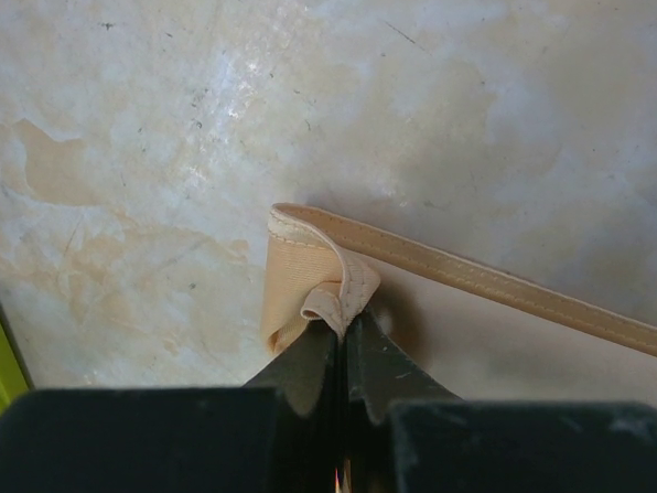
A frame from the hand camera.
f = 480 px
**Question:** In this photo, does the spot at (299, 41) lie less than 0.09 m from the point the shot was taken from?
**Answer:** no

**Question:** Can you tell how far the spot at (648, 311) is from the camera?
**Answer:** around 0.127 m

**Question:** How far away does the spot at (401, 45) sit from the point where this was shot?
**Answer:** around 0.130 m

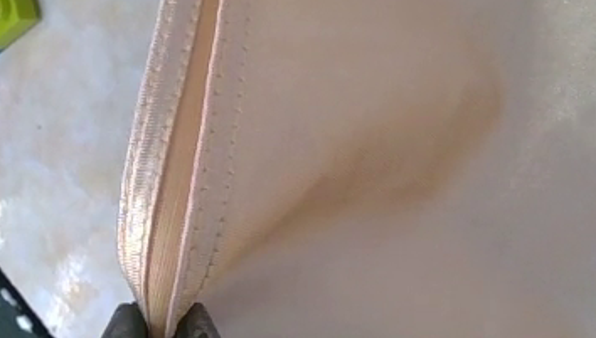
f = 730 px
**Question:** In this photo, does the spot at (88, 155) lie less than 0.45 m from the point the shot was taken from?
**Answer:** yes

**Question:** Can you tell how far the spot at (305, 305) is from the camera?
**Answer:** around 0.169 m

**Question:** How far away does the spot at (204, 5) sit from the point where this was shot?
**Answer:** around 0.143 m

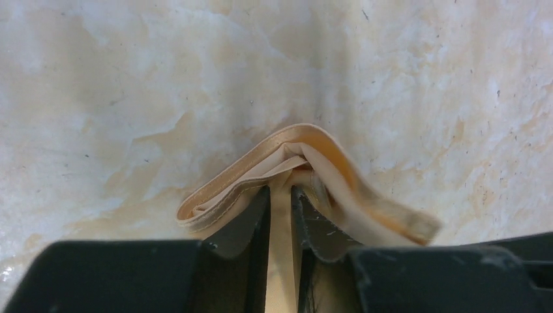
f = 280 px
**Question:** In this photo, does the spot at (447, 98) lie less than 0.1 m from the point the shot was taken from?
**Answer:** no

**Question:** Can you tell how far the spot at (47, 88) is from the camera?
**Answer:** around 0.109 m

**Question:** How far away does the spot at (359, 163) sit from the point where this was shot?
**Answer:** around 0.185 m

